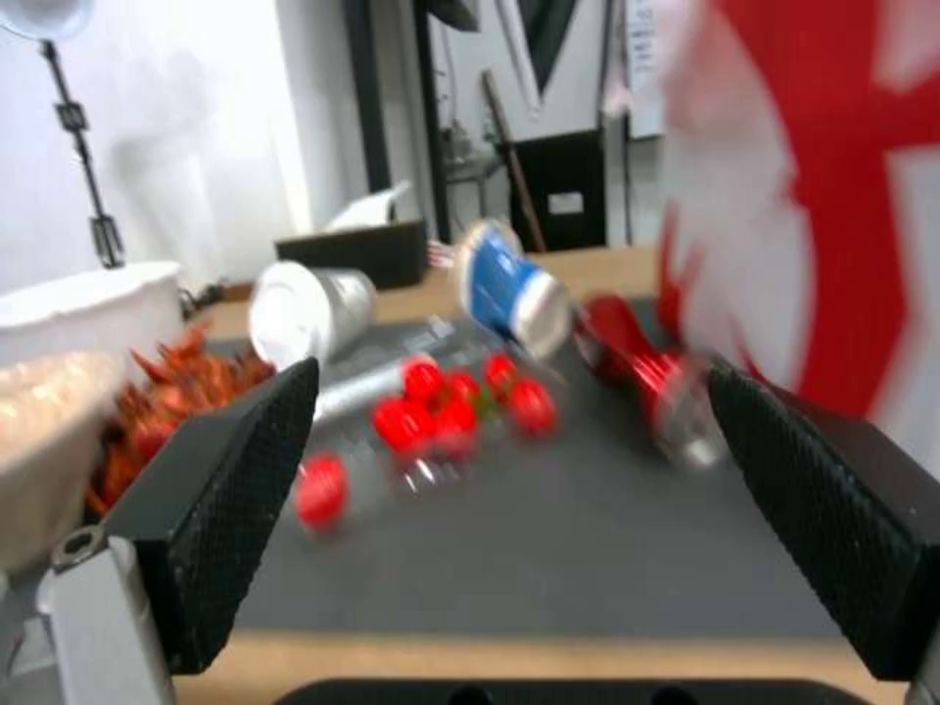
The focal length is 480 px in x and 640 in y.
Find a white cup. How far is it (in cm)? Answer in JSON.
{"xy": [305, 311], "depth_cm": 44.5}
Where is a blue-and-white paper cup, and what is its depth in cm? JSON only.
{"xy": [507, 292], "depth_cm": 44.0}
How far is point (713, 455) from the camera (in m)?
0.28
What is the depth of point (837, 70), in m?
0.20
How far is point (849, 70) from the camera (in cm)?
19.1
